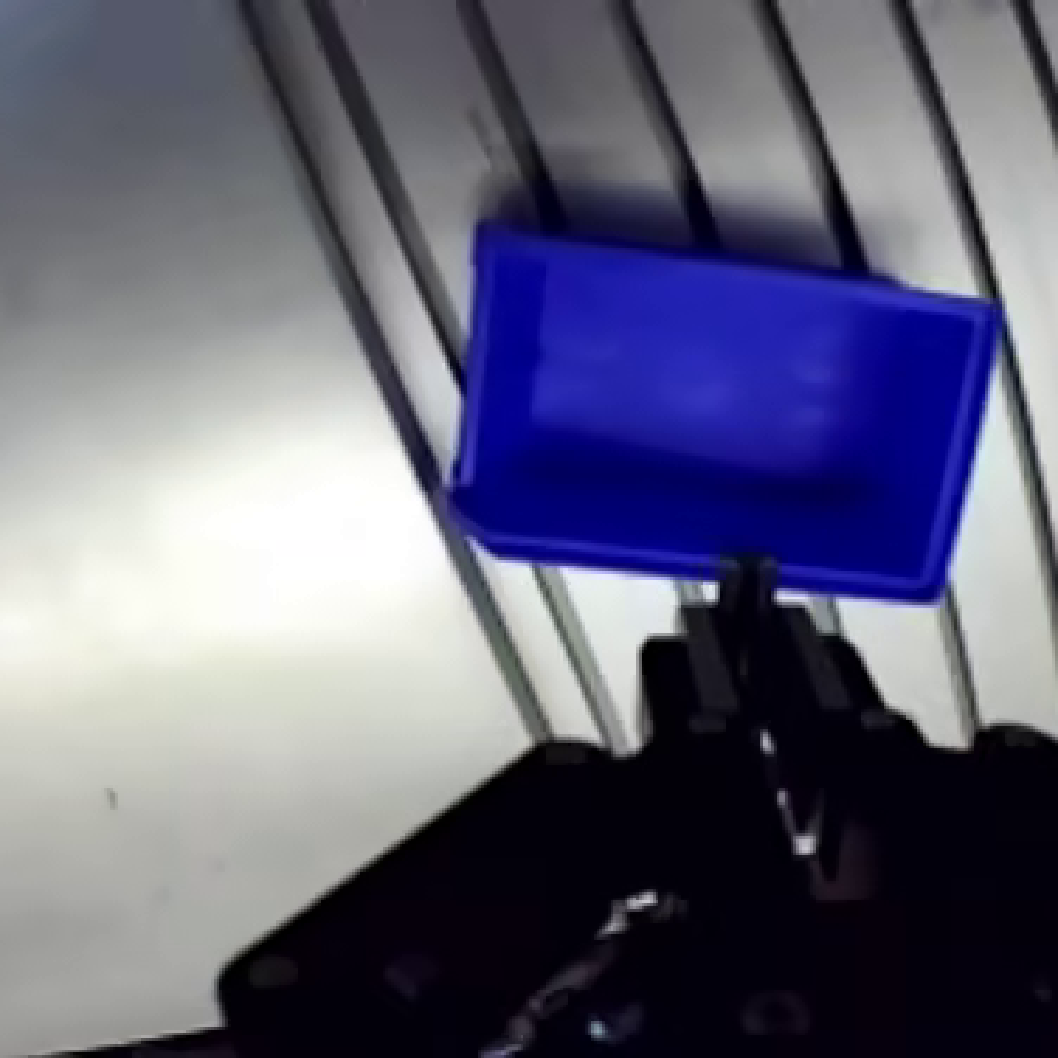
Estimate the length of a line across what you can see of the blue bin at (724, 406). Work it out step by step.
Real size ~ 16.9 cm
Opposite edges: (466, 387), (971, 458)
Size in pixels = sqrt((971 - 466)**2 + (458 - 387)**2) = 510 px
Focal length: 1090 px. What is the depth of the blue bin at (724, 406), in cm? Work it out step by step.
Depth = focal length * real size / size in pixels = 1090 * 16.9 / 510 = 36.1 cm
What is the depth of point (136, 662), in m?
0.423
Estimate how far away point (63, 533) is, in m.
0.404
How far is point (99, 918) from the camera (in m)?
0.470
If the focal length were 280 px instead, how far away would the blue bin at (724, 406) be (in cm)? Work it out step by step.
Depth = focal length * real size / size in pixels = 280 * 16.9 / 510 = 9.3 cm
